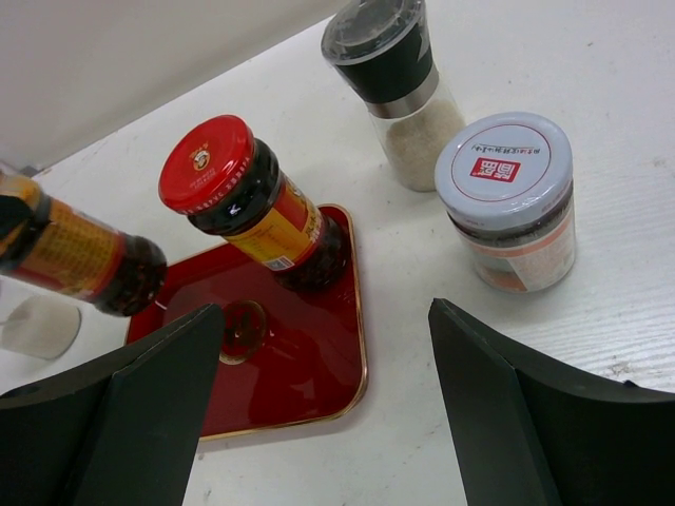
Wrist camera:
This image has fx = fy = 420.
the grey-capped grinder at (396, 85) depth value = 238 mm
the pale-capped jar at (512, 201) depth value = 180 mm
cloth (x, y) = cloth not found
